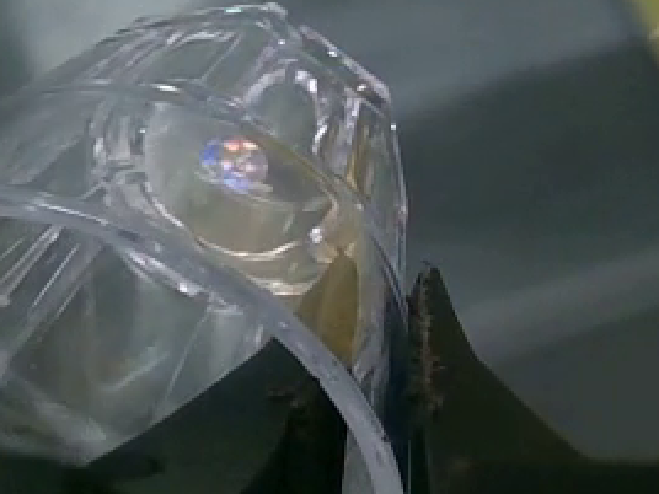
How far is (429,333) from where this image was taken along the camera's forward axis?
11.2 cm

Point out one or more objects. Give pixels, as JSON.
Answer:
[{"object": "clear glass cup", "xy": [163, 227]}]

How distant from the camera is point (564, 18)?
259 mm

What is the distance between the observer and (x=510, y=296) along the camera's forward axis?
27.7 cm

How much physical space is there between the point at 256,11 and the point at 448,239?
82mm

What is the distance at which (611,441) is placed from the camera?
0.729 feet

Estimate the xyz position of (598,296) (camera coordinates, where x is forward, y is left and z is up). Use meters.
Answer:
(0.275, -0.078, -0.014)

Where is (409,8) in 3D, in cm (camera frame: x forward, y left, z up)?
(25.8, -2.2, 6.5)

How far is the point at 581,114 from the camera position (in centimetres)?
26.5

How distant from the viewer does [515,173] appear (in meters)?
0.27

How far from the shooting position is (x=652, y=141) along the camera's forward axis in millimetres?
266

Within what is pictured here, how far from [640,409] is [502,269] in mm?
62

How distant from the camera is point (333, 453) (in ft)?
0.35

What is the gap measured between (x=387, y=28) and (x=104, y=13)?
7.5 cm

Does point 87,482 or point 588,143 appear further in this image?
point 588,143

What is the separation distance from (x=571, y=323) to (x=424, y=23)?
9.5cm
